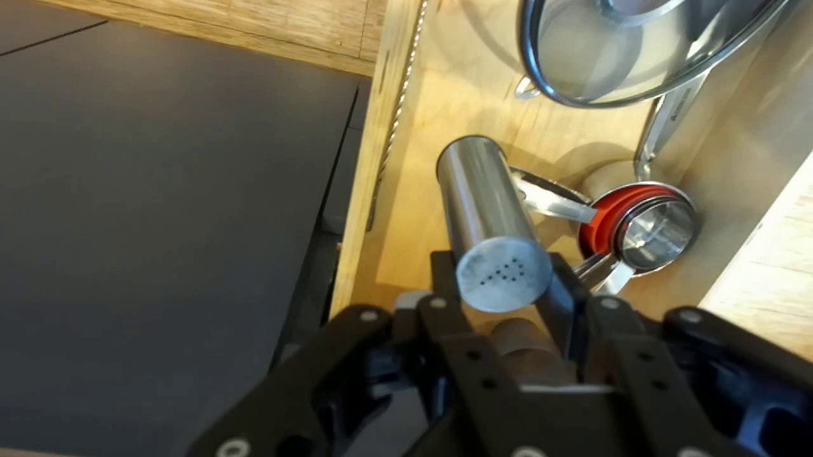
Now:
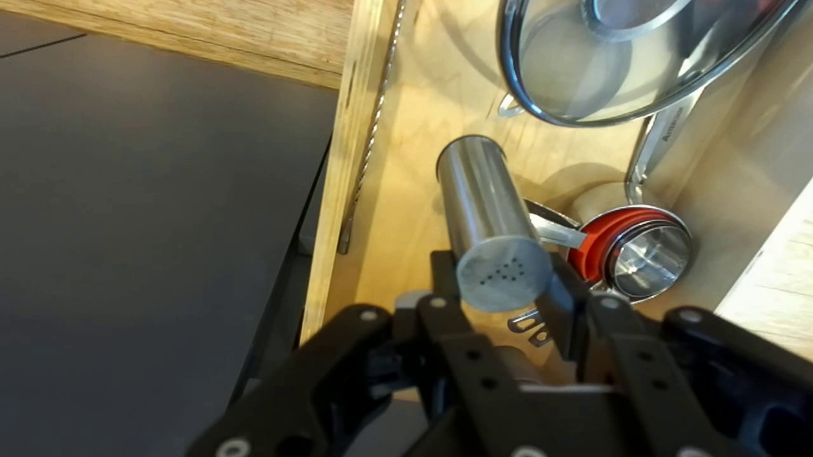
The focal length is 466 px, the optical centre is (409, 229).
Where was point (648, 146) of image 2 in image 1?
[657, 125]
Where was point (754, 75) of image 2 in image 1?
[759, 58]
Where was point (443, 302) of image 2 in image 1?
on the gripper
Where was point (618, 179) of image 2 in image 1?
[628, 158]
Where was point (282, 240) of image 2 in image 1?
[308, 218]
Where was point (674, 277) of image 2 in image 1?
[679, 250]
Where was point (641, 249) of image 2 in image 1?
[649, 224]
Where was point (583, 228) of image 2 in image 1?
[594, 204]
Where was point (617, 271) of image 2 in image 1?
[625, 245]
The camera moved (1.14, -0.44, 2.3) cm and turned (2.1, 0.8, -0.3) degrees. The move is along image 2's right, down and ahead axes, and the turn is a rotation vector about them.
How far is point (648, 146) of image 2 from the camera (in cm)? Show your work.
Same point in image 1: (657, 125)
Lens distortion: small
With the camera's turn undone = (657, 125) rotated by (-2.1, -0.8, 0.3) degrees = (647, 145)
Shift in x = 647 - 648 = -1 px, too small to triangulate
Depth ≈ 32.5 cm
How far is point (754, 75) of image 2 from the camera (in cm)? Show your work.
Same point in image 1: (759, 58)
Lens distortion: small
With the camera's turn undone = (759, 58) rotated by (-2.1, -0.8, 0.3) degrees = (745, 81)
Shift in x = 745 - 754 = -9 px, too small to triangulate
Depth ≈ 29.9 cm
